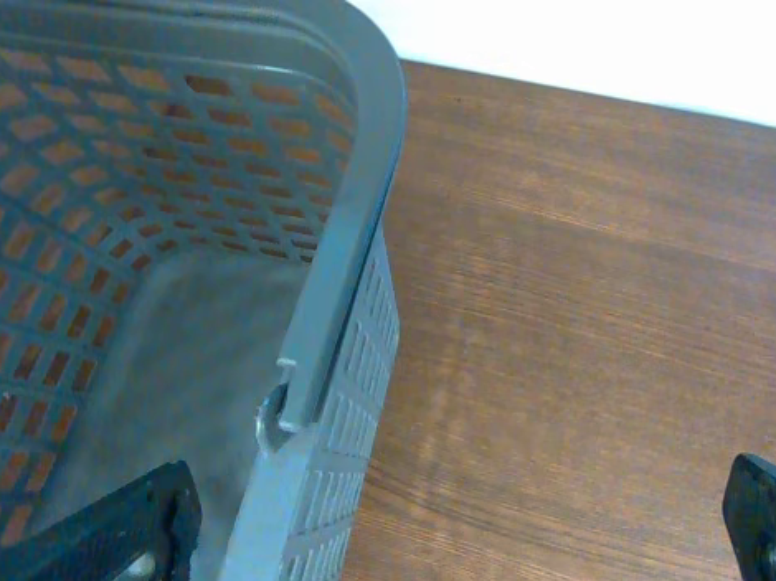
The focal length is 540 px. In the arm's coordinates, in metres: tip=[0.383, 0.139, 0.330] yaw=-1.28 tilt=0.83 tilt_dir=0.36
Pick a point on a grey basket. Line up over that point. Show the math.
Grey basket: pixel (169, 132)
Where the gripper would land: (496, 504)
Error right in the image ≈ -0.187 m
Error up in the image ≈ 0.202 m
Image right, in the arm's axes = (cos(yaw), sin(yaw)) = (cos(-1.28), sin(-1.28)) = (0.287, -0.958)
Image up, in the arm's axes = (-sin(yaw), cos(yaw)) = (0.958, 0.287)
Move = error right × image right + error up × image up = -0.187 × (0.287, -0.958) + 0.202 × (0.958, 0.287) = (0.140, 0.237) m
Target = tip + move = (0.383, 0.139) + (0.140, 0.237) = (0.523, 0.376) m
Distance to move = √(0.140² + 0.237²) = 0.275 m
Lined up to begin with (within 0.02 m)? 0.275 ≥ 0.02, so no
